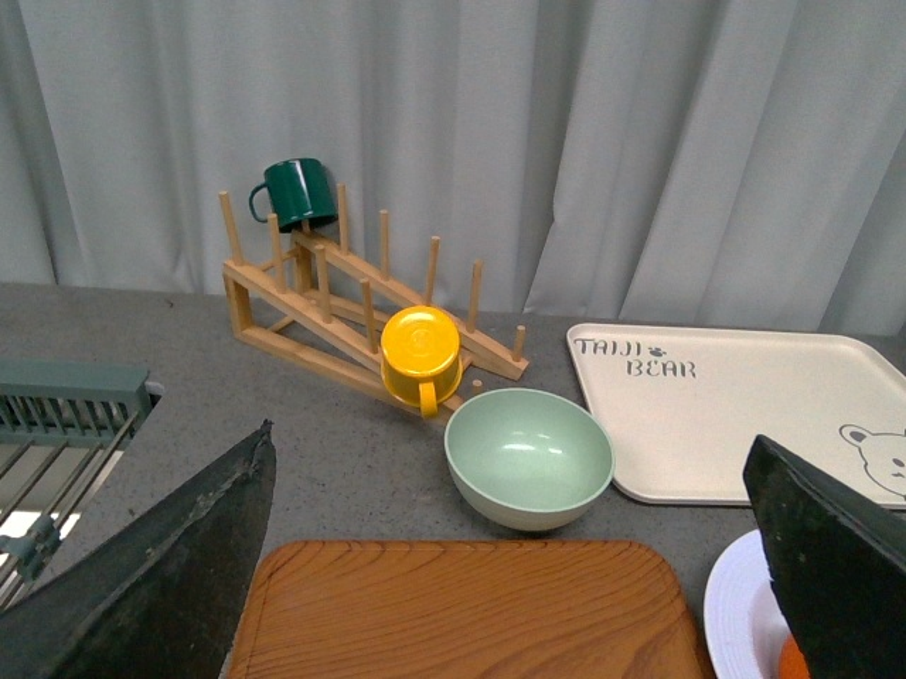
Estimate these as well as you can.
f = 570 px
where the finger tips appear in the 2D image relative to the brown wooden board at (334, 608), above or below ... Above.
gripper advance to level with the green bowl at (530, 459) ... 30.7 cm.
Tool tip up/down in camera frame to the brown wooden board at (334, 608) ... Down.
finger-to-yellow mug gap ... 37.8 cm.
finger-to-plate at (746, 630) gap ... 35.5 cm.
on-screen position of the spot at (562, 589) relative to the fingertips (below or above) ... Below.
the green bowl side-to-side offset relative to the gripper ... Right 5.9 cm.
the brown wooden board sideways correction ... Left 8.8 cm.
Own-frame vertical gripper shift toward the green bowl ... Down.
